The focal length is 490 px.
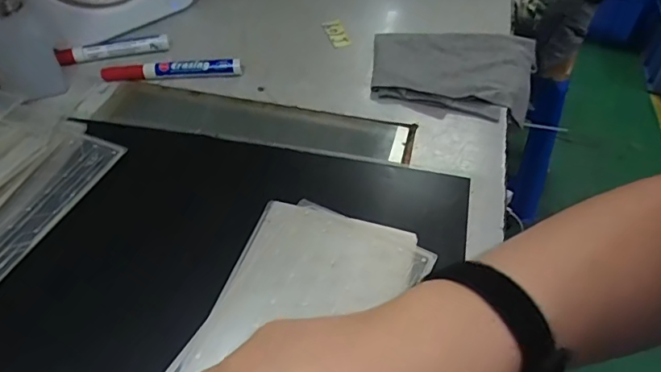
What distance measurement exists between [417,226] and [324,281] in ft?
0.35

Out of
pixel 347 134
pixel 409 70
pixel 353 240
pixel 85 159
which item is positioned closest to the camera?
pixel 353 240

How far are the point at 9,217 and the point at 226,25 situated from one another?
0.34 meters

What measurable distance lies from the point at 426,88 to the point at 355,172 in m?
0.13

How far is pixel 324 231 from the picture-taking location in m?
0.36

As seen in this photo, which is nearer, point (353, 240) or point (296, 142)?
point (353, 240)

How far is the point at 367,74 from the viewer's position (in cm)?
51.4

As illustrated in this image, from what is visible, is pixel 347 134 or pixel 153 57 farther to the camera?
pixel 153 57

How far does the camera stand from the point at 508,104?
0.48 meters

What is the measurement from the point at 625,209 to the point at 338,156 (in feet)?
0.72

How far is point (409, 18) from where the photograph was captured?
788 mm

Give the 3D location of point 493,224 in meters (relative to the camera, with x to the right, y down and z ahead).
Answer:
(0.125, 0.029, 0.373)

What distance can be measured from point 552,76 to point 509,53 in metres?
0.86

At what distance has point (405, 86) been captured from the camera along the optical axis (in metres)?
0.49

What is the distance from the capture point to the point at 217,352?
0.29m

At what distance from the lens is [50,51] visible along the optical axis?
504mm

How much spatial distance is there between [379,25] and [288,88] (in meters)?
0.37

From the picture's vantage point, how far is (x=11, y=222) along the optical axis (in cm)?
34.8

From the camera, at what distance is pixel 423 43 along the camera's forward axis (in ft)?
1.78

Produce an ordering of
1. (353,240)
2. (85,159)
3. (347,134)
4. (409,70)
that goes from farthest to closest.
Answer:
(409,70) > (347,134) > (85,159) > (353,240)

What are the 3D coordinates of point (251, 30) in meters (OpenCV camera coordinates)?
(-0.094, -0.185, 0.577)

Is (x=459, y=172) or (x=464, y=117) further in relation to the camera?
(x=464, y=117)

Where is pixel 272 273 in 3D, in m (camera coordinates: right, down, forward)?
(-0.040, 0.060, 0.335)
